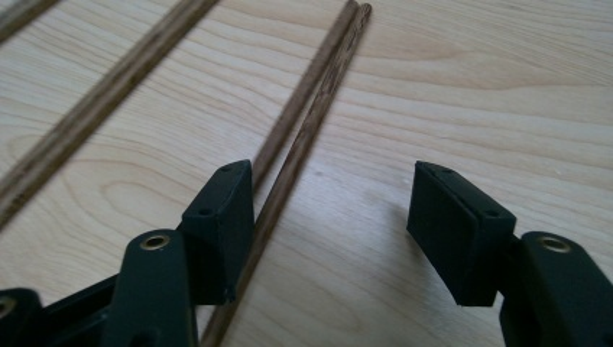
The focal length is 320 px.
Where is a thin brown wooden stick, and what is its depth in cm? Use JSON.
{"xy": [32, 171], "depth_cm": 12.4}
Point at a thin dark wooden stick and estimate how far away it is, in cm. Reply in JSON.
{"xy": [22, 15], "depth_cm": 16.7}
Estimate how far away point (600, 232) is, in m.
0.107
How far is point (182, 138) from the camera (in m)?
0.130
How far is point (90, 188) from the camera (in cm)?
12.1
